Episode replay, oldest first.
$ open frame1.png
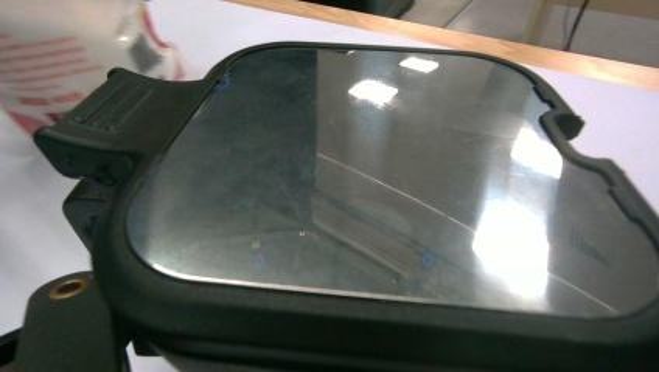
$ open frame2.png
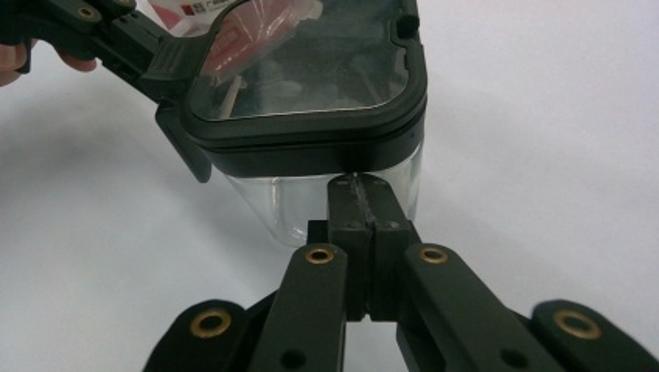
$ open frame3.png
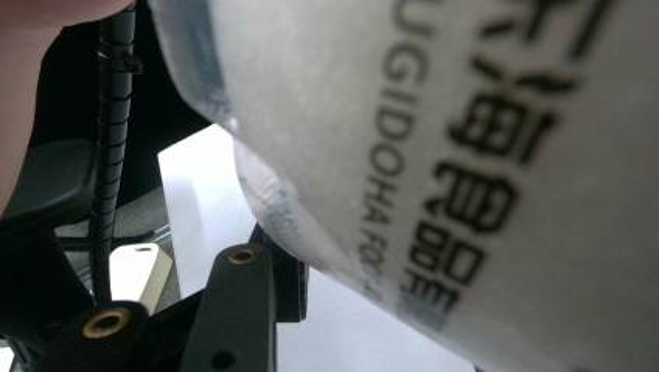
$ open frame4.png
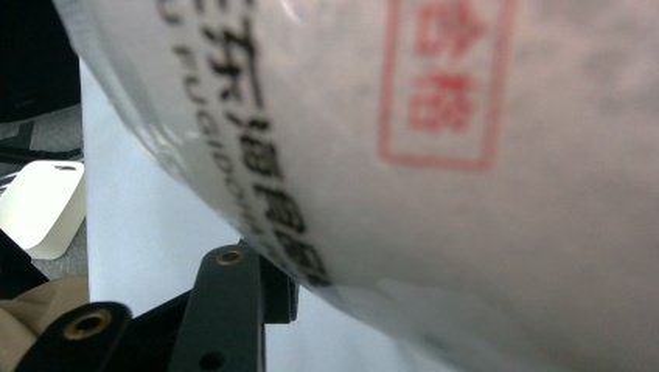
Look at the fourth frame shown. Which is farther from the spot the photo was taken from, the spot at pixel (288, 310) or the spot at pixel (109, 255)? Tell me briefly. The spot at pixel (109, 255), I'd say.
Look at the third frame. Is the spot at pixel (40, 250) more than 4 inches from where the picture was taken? Yes
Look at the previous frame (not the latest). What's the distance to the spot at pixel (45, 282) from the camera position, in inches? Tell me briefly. About 9.0 inches.
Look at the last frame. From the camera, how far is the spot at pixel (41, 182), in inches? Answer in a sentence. It's roughly 37.9 inches from the lens.
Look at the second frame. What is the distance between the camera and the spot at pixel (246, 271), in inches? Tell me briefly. 6.5 inches.
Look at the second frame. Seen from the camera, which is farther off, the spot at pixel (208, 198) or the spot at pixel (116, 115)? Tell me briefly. Probably the spot at pixel (116, 115).
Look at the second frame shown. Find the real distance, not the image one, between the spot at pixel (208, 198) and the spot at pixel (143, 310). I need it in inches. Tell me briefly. Roughly 2.5 inches in a straight line.
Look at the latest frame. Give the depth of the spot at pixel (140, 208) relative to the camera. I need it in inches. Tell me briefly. 6.8 inches or so.
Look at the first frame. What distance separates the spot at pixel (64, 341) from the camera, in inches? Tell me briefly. 2.2 inches or so.
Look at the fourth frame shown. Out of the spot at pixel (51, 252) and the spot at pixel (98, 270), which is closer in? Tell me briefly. The spot at pixel (98, 270), by the look of it.
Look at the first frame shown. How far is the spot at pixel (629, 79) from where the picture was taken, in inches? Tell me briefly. 10.4 inches or so.
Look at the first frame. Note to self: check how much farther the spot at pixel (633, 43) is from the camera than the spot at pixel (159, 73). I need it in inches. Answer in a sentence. The spot at pixel (633, 43) is 34.3 inches farther back.
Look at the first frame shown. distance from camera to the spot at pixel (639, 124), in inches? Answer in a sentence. I'd estimate 8.2 inches.
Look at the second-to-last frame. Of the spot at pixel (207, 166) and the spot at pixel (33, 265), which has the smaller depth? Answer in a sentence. The spot at pixel (33, 265) is nearer the lens.
